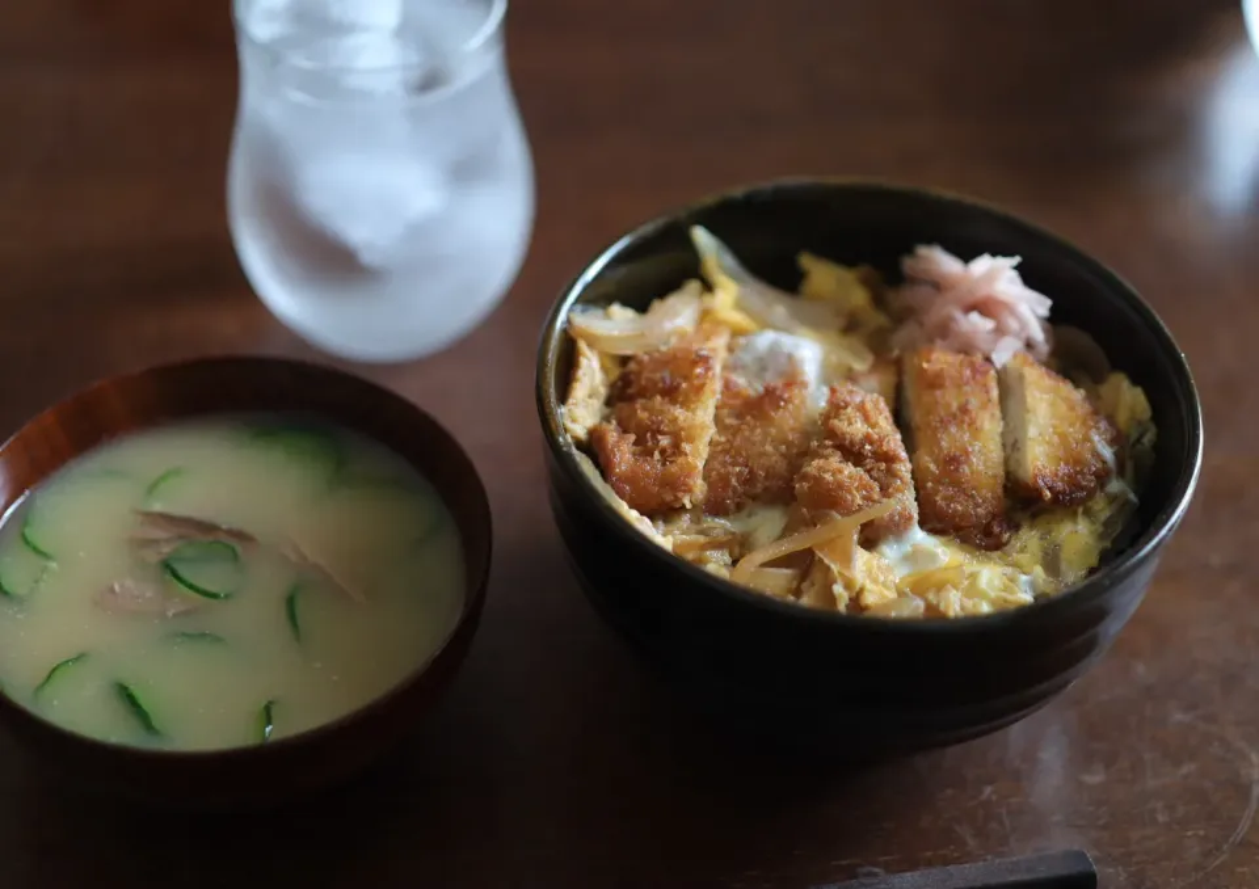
Q: What's the camera depth reading for the sliced onion located at (761, 291), in metres? Just the number.
A: 0.524
Q: For the black lacquer donburi bowl and the breaded pork cutlet located at (956, 445), whose distance to the camera is larger?
A: breaded pork cutlet
Q: depth of the katsudon
[metres] Just the number.
A: 0.470
